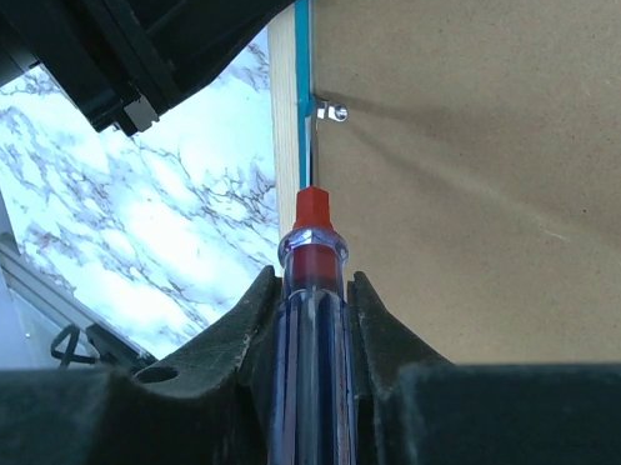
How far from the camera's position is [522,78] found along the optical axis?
152 mm

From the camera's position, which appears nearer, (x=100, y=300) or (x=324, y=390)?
(x=324, y=390)

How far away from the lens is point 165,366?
79mm

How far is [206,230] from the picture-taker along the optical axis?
12.50 inches

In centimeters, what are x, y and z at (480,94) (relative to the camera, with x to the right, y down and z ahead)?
(5.8, -4.8, 16.3)

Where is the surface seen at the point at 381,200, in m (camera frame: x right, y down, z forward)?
(0.031, -0.014, 0.209)

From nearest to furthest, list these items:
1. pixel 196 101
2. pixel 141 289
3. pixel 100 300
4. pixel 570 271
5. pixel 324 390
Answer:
pixel 324 390 → pixel 570 271 → pixel 196 101 → pixel 141 289 → pixel 100 300

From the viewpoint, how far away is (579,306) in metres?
0.171

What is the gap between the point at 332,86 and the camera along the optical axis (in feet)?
0.662

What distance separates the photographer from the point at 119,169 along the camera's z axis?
35.5cm

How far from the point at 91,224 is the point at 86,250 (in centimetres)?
4.0

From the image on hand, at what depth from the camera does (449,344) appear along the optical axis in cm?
21.7

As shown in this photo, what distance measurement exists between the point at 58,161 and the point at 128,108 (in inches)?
12.64

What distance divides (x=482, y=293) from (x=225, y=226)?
166 millimetres

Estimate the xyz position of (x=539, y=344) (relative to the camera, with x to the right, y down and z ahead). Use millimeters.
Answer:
(90, 44, 188)

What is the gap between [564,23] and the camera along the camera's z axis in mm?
139

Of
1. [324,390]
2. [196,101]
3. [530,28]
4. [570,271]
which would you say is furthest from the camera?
[196,101]

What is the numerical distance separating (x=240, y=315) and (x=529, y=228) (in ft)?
0.381

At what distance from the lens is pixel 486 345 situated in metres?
0.204

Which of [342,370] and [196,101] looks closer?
[342,370]

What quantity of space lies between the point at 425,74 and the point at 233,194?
14.6 centimetres

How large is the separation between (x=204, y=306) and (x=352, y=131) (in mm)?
204
